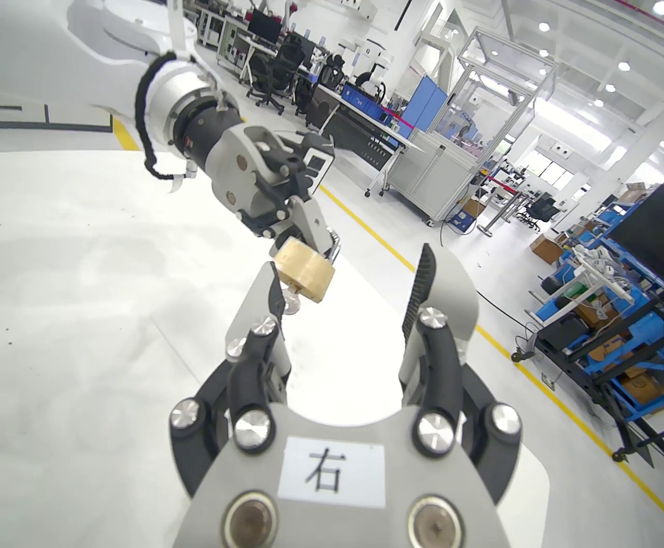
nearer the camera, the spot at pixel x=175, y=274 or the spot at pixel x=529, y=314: The spot at pixel x=175, y=274.
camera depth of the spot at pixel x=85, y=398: 0.2 m.
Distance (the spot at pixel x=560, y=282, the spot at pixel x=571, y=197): 3.2 m.
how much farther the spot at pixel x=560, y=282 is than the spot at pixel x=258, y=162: 3.4 m.
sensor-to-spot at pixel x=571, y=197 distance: 5.3 m.
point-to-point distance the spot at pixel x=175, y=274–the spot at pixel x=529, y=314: 3.4 m.
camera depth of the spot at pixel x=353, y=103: 3.0 m.
